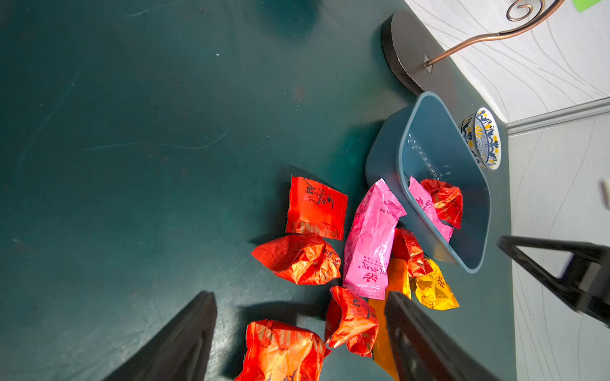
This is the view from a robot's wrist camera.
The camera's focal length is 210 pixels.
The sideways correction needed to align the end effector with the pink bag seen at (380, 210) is 8.6 centimetres right.
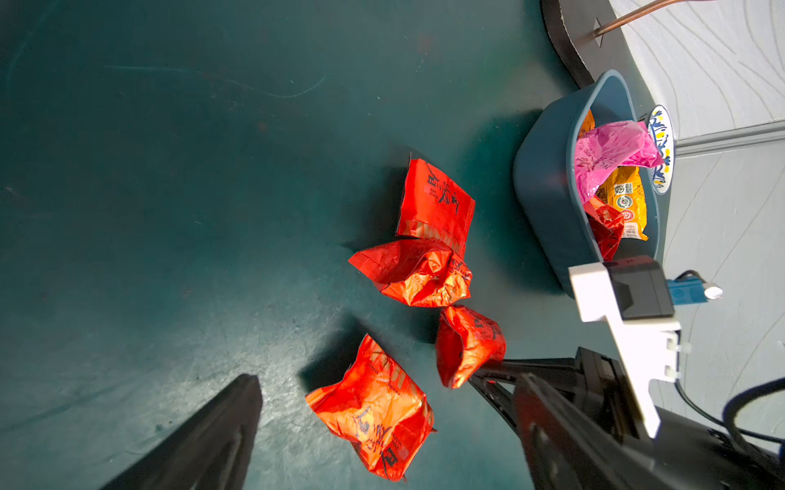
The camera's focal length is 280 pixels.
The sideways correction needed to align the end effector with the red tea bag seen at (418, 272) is 1.8 centimetres right.
